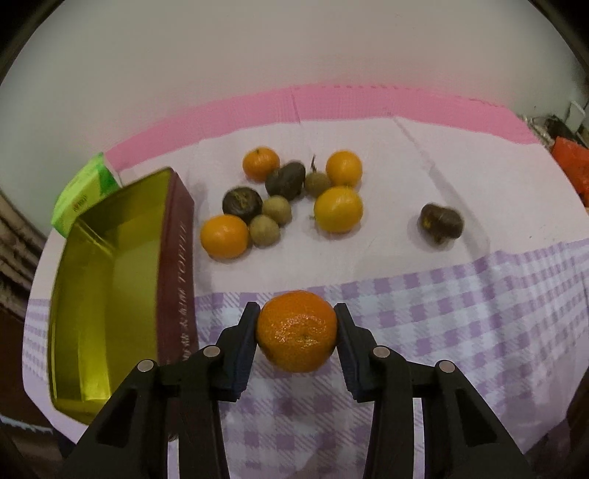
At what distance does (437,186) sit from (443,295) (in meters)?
0.121

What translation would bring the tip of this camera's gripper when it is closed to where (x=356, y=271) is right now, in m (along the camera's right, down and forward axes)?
(0.046, -0.018, 0.036)

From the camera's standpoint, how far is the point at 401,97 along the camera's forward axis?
317mm

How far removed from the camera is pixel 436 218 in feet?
0.508

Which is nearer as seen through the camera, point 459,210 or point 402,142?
point 459,210

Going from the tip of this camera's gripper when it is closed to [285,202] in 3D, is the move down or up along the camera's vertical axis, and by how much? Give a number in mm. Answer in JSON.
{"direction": "up", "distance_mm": 75}

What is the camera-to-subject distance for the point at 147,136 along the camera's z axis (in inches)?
13.94

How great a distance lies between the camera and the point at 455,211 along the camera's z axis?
0.158m

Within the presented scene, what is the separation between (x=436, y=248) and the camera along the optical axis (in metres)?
0.169

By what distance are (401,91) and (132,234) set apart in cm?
50.5

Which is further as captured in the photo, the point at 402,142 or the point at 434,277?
the point at 402,142

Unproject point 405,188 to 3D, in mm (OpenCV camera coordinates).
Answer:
(110, -62, 204)

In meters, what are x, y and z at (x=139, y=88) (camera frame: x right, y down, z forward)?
(-0.317, -0.329, 0.287)

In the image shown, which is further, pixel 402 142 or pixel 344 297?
pixel 402 142

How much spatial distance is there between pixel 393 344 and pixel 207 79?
1.609 feet

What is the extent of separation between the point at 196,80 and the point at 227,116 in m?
0.124

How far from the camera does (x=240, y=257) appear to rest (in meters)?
0.183

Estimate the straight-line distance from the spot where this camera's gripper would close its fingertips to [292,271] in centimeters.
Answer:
4.7

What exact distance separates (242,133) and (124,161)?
25.5 cm

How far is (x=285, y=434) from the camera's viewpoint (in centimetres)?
11.0

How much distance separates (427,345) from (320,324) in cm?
9.7

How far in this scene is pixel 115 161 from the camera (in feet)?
1.092

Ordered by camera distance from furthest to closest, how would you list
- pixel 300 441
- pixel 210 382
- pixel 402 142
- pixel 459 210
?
pixel 402 142, pixel 459 210, pixel 300 441, pixel 210 382

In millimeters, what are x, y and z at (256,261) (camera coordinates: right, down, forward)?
(-32, 9, 180)

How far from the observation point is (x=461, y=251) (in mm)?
164

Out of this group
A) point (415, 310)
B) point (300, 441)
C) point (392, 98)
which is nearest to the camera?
point (300, 441)

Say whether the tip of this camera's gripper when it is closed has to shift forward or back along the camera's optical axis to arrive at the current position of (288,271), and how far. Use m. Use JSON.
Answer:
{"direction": "forward", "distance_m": 0.043}
